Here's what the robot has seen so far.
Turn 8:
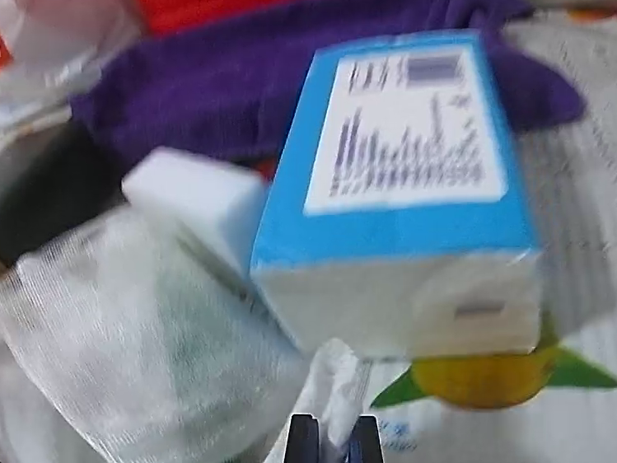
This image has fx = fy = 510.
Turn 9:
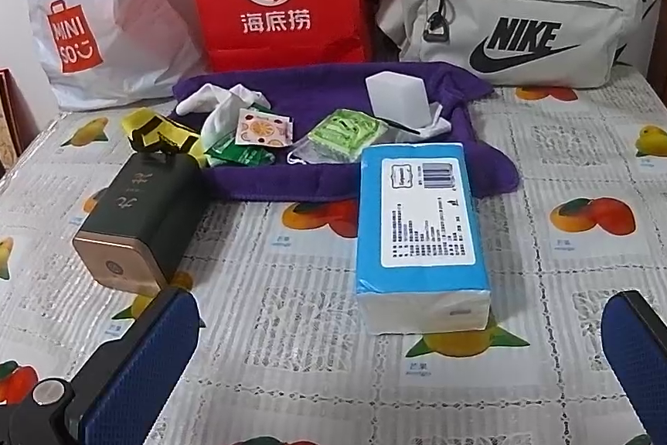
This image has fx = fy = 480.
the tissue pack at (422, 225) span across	89 millimeters
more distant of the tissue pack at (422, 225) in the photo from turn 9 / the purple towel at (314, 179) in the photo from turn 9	The purple towel
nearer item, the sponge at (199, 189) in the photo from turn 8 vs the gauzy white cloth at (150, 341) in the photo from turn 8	The gauzy white cloth
